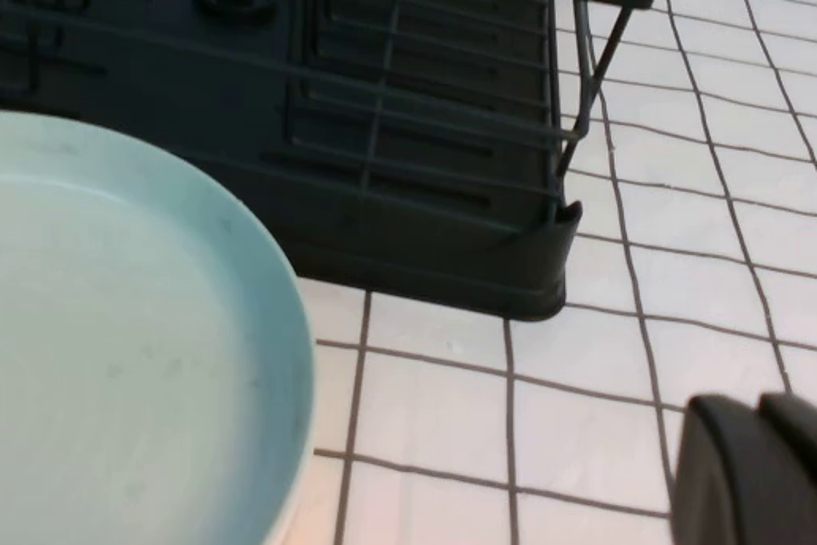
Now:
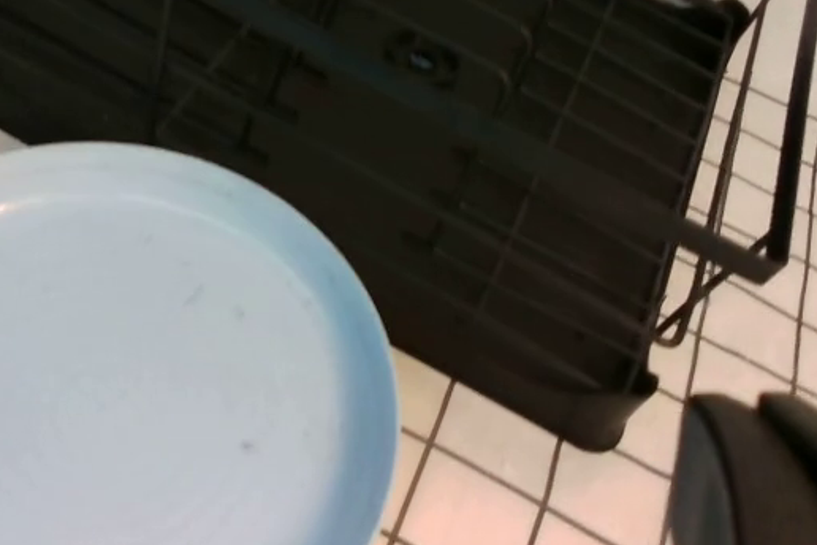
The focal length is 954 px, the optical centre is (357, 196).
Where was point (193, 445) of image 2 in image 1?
[68, 423]
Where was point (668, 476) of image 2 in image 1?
[634, 309]
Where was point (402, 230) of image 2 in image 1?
[263, 151]
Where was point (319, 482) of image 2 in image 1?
[236, 414]
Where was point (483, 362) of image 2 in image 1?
[393, 248]
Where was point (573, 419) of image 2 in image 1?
[510, 283]
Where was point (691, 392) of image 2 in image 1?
[626, 224]
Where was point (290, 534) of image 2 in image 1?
[217, 481]
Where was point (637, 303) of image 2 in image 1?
[539, 156]
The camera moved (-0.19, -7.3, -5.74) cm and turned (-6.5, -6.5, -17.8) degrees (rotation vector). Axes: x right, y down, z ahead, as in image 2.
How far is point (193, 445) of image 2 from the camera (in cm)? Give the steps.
Match in image 1: (68, 423)
Lens distortion: small
With the camera's turn undone = (68, 423) rotated by (6.5, 6.5, 17.8) degrees = (148, 230)
Disparity in y = 230 - 445 = -215 px
Pixels from centre = 230 - 196 = 34 px
Depth = (focal length * move down - pixels from centre * move ahead) / disparity = (954 * (-7.3) - 34 * (-5.74)) / (-215) = (-6964.2 - (-195.16)) / (-215) = -6769.04 / (-215) = 31.5 cm
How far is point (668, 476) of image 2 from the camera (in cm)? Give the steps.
Match in image 1: (634, 309)
Lens distortion: small
With the camera's turn undone = (634, 309) rotated by (6.5, 6.5, 17.8) degrees = (717, 302)
Disparity in y = 302 - 476 = -174 px
Pixels from centre = 302 - 196 = 106 px
Depth = (focal length * move down - pixels from centre * move ahead) / disparity = (954 * (-7.3) - 106 * (-5.74)) / (-174) = (-6964.2 - (-608.44)) / (-174) = -6355.76 / (-174) = 36.5 cm
